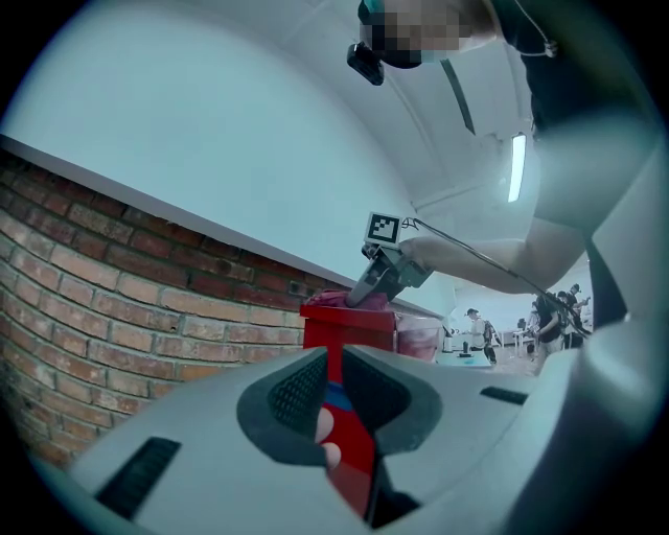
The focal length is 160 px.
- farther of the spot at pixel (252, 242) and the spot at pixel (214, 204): The spot at pixel (252, 242).
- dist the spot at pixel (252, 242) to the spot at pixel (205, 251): 0.155 m.
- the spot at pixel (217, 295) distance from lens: 0.372 m.
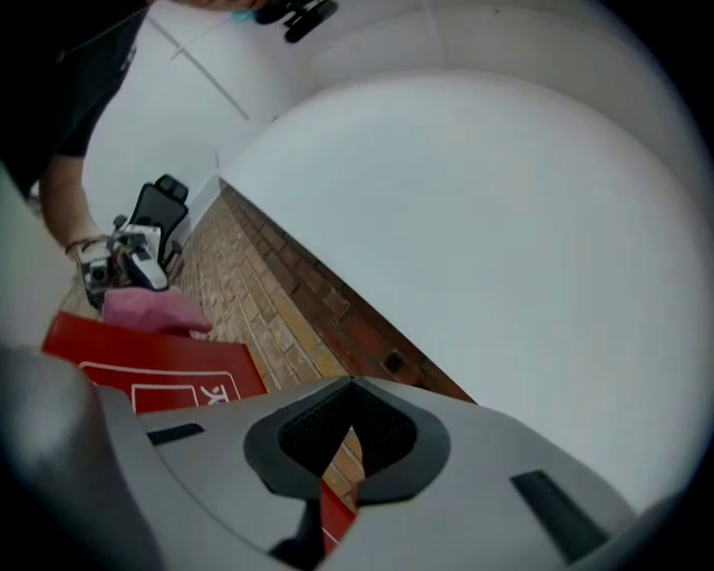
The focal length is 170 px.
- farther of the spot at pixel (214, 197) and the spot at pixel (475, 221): The spot at pixel (214, 197).
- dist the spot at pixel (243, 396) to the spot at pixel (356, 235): 0.265 m.
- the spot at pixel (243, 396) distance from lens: 0.126 m.
